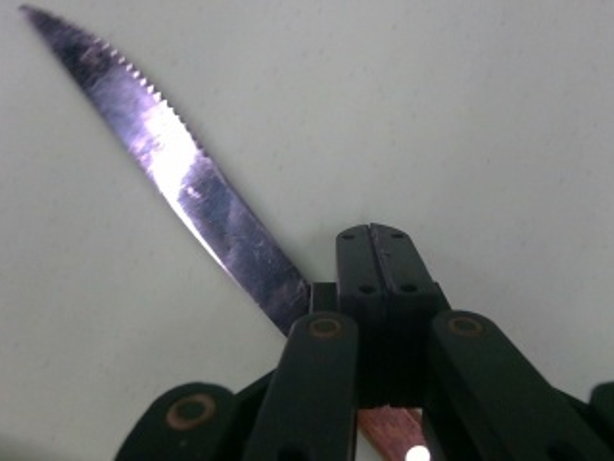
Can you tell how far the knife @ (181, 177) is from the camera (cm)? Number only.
11.8
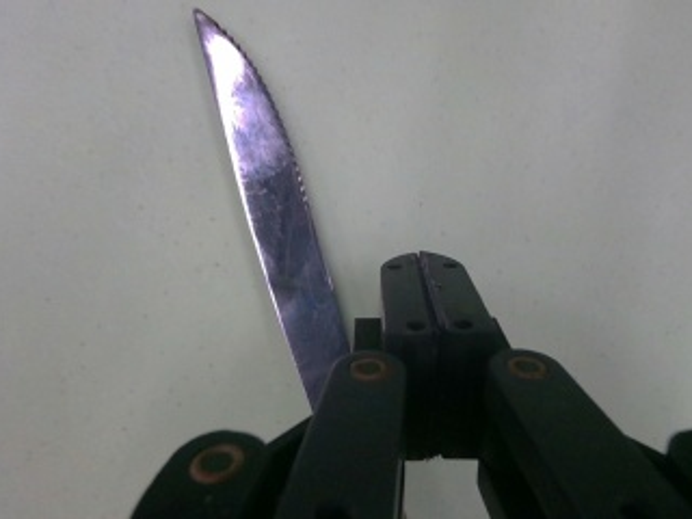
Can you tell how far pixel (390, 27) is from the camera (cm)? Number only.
13.9
